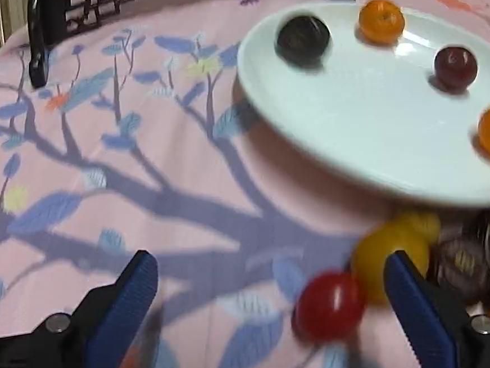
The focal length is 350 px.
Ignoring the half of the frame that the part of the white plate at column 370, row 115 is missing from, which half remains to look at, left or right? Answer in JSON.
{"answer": "right"}
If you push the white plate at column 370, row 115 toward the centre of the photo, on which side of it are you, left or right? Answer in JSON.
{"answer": "right"}
